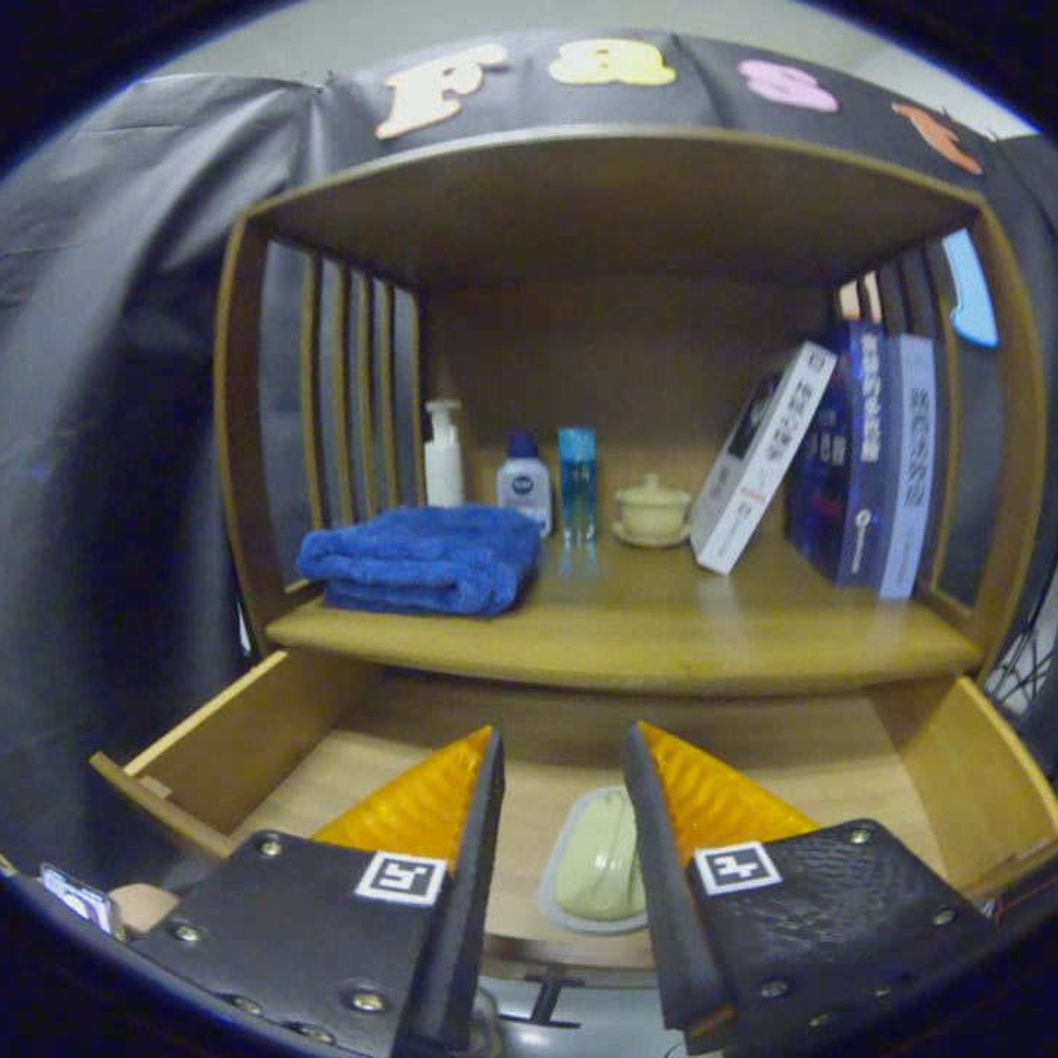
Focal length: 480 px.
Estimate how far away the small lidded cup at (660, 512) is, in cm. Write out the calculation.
True span: about 7.6 cm
Endpoints: (616, 504), (687, 518)
Span in pixels = sqrt((687 - 616)^2 + (518 - 504)^2) = 72 px
Depth = focal length * true span / span in pixels = 480 * 7.6 / 72 = 50.7 cm
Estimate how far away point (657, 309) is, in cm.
50.8
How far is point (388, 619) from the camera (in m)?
0.346
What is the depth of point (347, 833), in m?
0.078
